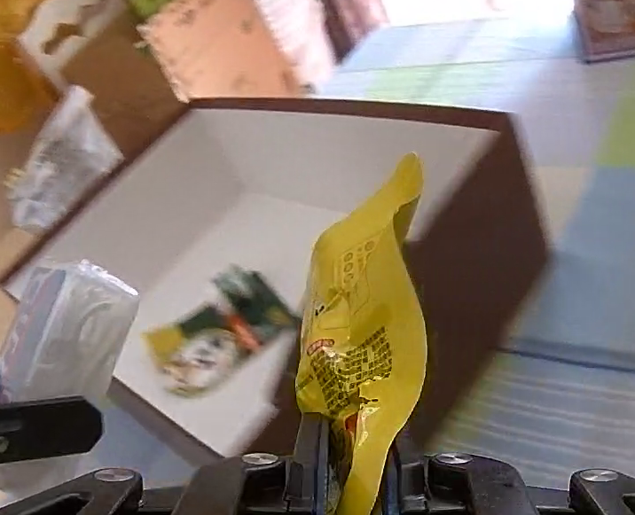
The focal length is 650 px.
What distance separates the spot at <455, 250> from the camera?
Maybe 34.1 cm.
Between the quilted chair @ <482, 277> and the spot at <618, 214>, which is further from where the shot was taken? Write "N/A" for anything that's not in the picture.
N/A
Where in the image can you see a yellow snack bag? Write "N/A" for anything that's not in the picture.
<358, 331>
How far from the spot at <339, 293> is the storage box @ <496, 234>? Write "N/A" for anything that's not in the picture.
~25.3 cm
